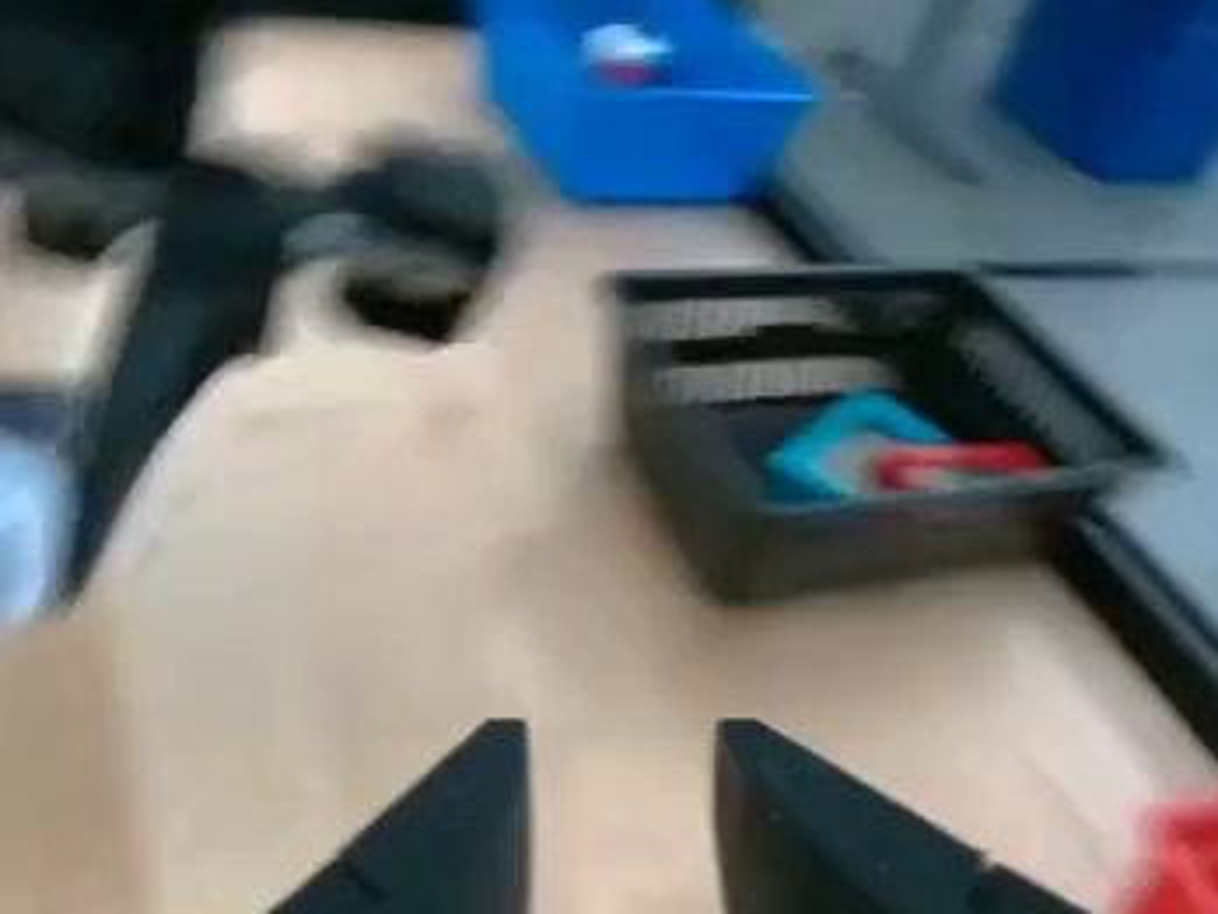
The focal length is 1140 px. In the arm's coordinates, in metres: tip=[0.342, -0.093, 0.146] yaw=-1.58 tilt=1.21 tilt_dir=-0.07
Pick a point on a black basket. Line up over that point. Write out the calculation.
Black basket: at (764, 341)
Spot straight below the gripper: below the picture
Gap right in the picture ≈ 0.094 m
Gap up in the picture ≈ 0.271 m
Picture right, in the arm's axes = (cos(yaw), sin(yaw)) = (cos(-1.58), sin(-1.58)) = (-0.009, -1.000)
Picture up, in the arm's axes = (-sin(yaw), cos(yaw)) = (1.000, -0.009)
Move = gap right · picture right + gap up · picture up = 0.094 · (-0.009, -1.000) + 0.271 · (1.000, -0.009) = (0.270, -0.096) m
New position = tip + move = (0.342, -0.093) + (0.270, -0.096) = (0.612, -0.189) m
Length of the move = √(0.270² + (-0.096)²) = 0.287 m
Lined up before moving (within 0.02 m)? 0.287 ≥ 0.02, so no
